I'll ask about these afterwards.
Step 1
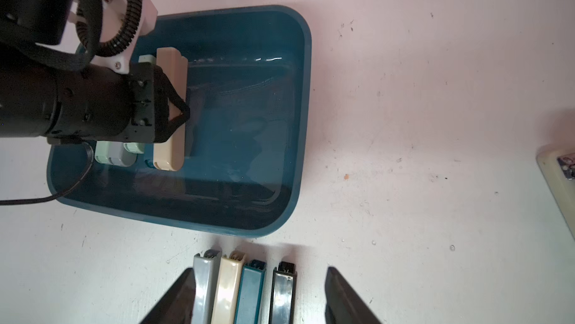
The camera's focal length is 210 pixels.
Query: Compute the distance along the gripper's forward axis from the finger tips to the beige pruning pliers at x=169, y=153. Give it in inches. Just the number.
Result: 7
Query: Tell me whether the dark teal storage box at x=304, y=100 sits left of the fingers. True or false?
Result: False.
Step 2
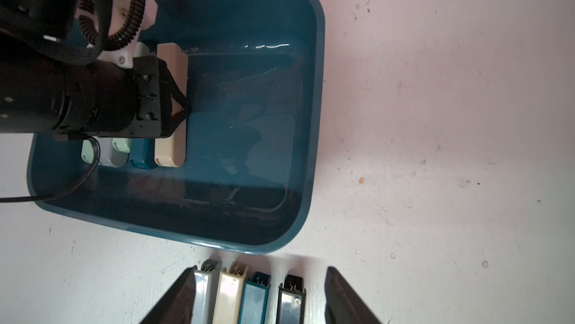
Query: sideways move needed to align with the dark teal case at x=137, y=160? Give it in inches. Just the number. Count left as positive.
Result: +6
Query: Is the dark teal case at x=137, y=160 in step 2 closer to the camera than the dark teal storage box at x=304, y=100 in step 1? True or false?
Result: False.
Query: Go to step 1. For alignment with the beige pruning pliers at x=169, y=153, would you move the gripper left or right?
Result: left
